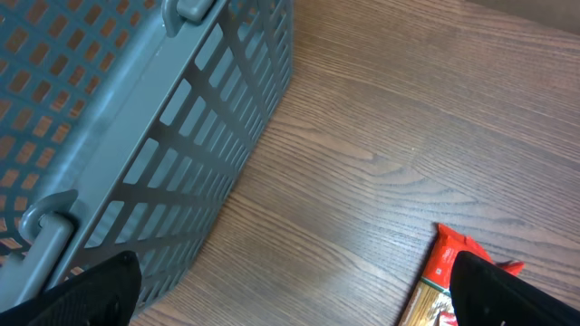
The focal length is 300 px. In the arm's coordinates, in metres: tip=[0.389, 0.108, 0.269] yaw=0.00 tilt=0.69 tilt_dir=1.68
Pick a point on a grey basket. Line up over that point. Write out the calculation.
Grey basket: at (138, 107)
Going straight down, the gripper lands at: (311, 242)
Gap right in the picture ≈ -0.060 m
Gap up in the picture ≈ 0.059 m
Picture right, in the arm's axes = (cos(yaw), sin(yaw)) = (cos(0.00), sin(0.00)) = (1.000, 0.000)
Picture up, in the arm's axes = (-sin(yaw), cos(yaw)) = (0.000, 1.000)
Move = gap right · picture right + gap up · picture up = -0.060 · (1.000, 0.000) + 0.059 · (0.000, 1.000) = (-0.060, 0.059) m
Goal = tip + move = (0.389, 0.108) + (-0.060, 0.059) = (0.329, 0.167) m
Length of the move = √((-0.060)² + 0.059²) = 0.084 m
Lined up already (within 0.02 m)? 0.084 ≥ 0.02, so no
